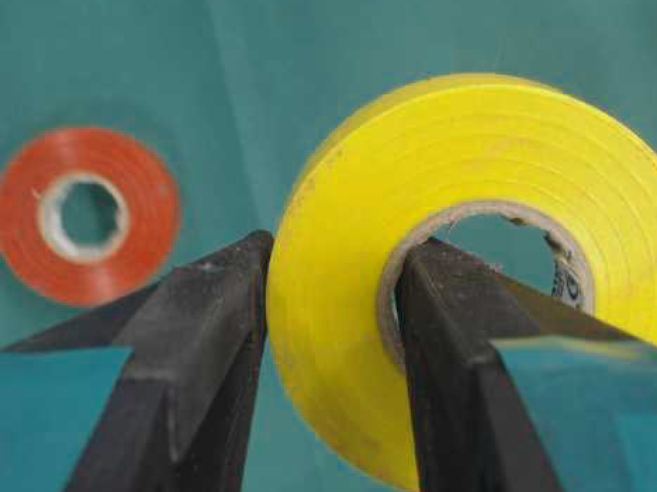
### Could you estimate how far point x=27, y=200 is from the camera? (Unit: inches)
The depth is 14.7 in.

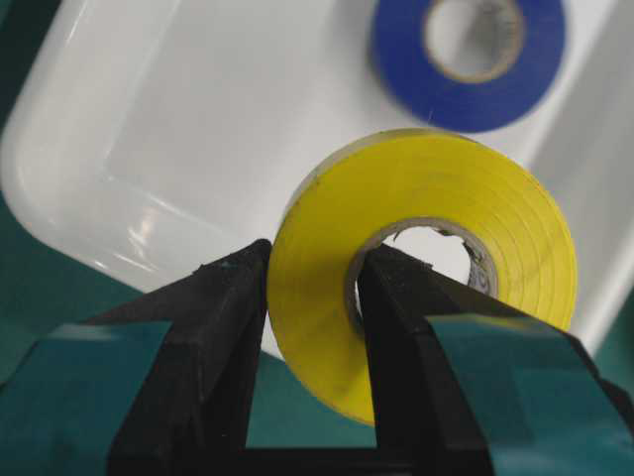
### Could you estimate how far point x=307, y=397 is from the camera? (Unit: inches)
The depth is 11.0 in.

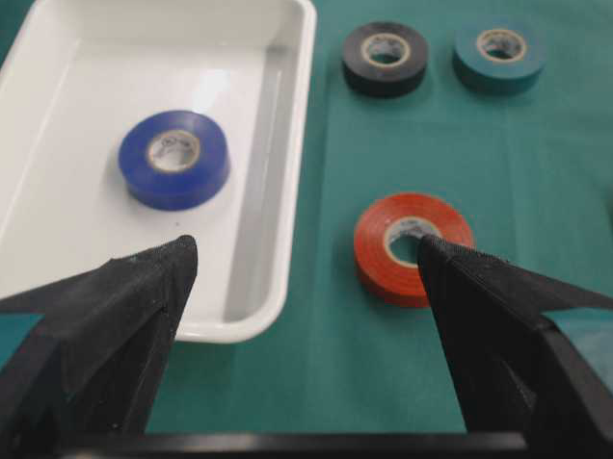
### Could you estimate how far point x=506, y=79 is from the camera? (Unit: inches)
The depth is 18.1 in.

